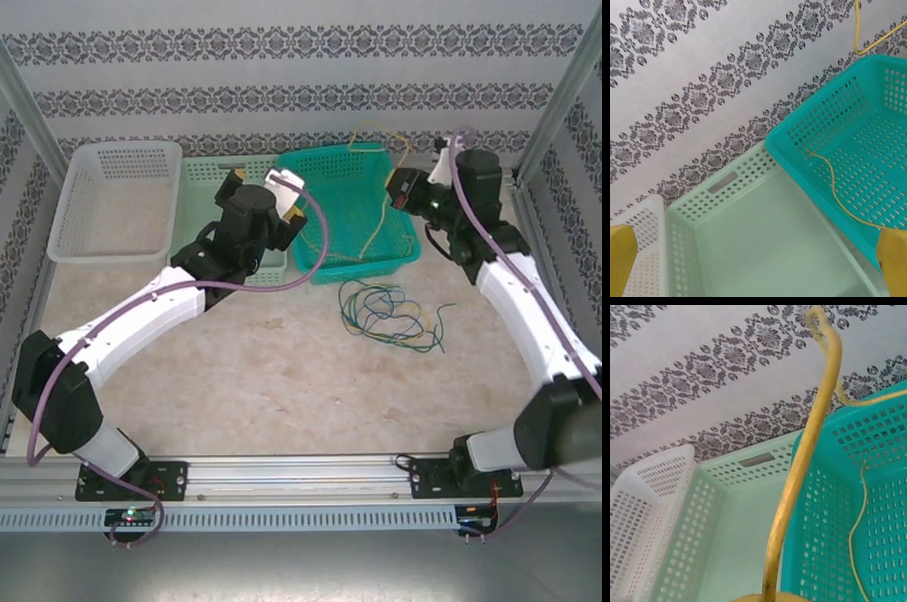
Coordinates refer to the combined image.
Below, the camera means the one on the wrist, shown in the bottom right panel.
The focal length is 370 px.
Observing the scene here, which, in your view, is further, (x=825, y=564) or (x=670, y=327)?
(x=670, y=327)

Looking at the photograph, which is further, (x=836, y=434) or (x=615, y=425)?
(x=615, y=425)

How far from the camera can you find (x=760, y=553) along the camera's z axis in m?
0.549

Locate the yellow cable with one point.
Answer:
[799,470]

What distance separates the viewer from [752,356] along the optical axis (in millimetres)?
501

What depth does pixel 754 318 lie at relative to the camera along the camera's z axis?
452 mm

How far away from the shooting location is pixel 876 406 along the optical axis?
1.395ft

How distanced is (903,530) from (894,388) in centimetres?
16.1

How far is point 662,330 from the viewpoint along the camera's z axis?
0.503 meters

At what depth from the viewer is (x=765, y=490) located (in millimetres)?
623

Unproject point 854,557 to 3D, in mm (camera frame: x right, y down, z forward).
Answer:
(115, 124, 436)

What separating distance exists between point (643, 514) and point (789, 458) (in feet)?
1.341

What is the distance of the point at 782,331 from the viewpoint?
0.459m

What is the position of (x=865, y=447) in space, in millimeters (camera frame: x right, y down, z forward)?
(135, -7, 463)

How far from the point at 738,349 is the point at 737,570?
1.055 feet

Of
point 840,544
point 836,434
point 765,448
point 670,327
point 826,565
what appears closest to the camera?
point 826,565

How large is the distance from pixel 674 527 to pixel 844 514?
27.0cm

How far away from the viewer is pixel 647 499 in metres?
0.823
